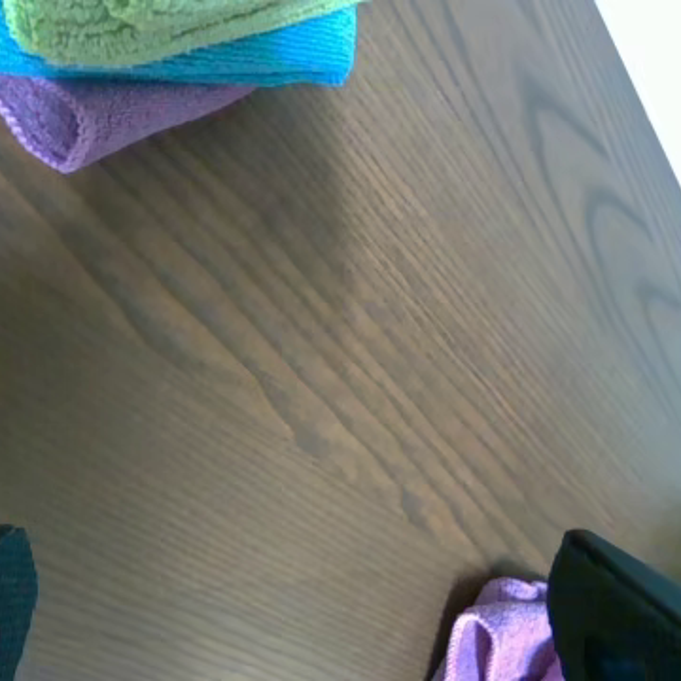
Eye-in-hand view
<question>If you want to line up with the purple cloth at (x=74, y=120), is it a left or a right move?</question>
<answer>Left.</answer>
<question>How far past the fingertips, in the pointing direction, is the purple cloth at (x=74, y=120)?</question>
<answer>0.121m forward.</answer>
